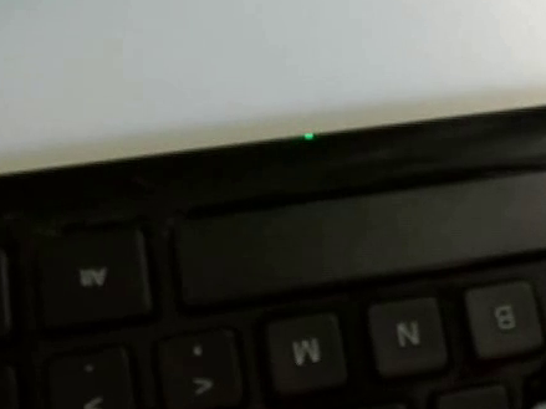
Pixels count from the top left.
The spot at pixel (378, 351) is at a depth of 17.0 cm.
Relative to the camera, the spot at pixel (167, 218) sits at a depth of 18.3 cm.
Measured from the camera, the spot at pixel (157, 251) is 18.1 cm away.
The spot at pixel (378, 351) and the spot at pixel (183, 121) sit about 6.7 cm from each other.
The actual distance between the spot at pixel (144, 22) and the spot at pixel (157, 251) is close to 5.6 cm.
The camera is separated from the spot at pixel (144, 22) by 20.9 cm.
The spot at pixel (93, 205) lies at roughly 18.5 cm from the camera.
